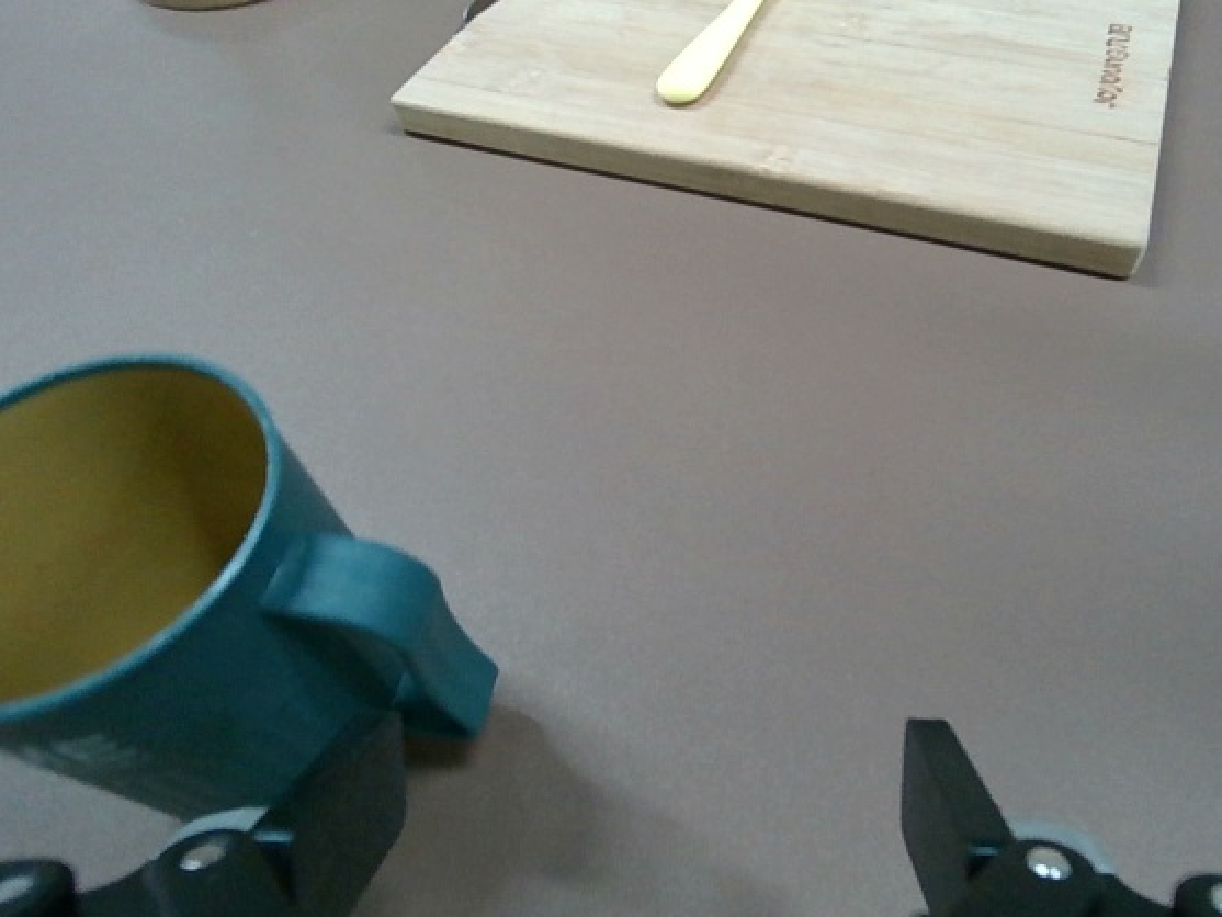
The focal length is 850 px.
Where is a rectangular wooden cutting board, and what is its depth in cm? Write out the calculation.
Position in the image: (968, 99)
Edge pixels: (472, 21), (1164, 115)
Size in the image = sqrt((1164 - 472)**2 + (115 - 21)**2) = 698 px
True size ~ 32.7 cm
Depth = focal length * true size / size in the image = 850 * 32.7 / 698 = 39.8 cm
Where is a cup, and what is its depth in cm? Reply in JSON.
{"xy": [202, 626], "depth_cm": 14.7}
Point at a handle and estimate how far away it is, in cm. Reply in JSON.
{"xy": [367, 589], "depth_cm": 16.3}
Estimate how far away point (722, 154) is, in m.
0.35
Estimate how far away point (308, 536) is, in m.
0.17
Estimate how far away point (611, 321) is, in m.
0.32
